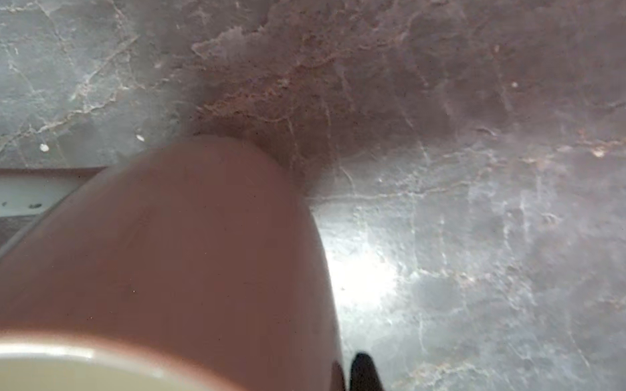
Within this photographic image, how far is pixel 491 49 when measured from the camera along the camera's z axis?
159 millimetres

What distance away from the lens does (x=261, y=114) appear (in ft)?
0.559

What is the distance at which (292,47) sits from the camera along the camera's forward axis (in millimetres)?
163

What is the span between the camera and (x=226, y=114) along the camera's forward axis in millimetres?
171

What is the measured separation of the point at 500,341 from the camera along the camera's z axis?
0.191m

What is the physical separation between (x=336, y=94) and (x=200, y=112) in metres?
0.053

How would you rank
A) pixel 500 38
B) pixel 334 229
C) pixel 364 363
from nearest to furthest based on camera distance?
1. pixel 364 363
2. pixel 500 38
3. pixel 334 229

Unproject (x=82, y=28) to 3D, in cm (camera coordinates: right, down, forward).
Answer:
(-8.7, -5.9, 16.5)

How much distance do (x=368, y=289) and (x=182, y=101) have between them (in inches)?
3.96

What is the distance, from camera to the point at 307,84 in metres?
0.166

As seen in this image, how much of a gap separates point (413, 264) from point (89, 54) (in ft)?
0.481

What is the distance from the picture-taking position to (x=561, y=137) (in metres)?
0.167

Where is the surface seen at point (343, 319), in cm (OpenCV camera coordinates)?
(1.3, 4.5, 19.2)

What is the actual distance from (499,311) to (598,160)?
0.068m

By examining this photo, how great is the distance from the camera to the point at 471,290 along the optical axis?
18.6 cm

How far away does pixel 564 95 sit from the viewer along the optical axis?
0.533 feet

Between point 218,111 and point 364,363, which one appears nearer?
point 364,363

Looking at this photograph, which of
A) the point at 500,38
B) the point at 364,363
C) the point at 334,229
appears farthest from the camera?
the point at 334,229

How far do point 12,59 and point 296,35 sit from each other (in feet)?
0.357

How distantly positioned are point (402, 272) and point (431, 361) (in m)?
0.038

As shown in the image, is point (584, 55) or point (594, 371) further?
point (594, 371)

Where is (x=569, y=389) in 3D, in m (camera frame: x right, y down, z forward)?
(0.105, 0.073, 0.195)

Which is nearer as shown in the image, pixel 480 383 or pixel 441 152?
pixel 441 152
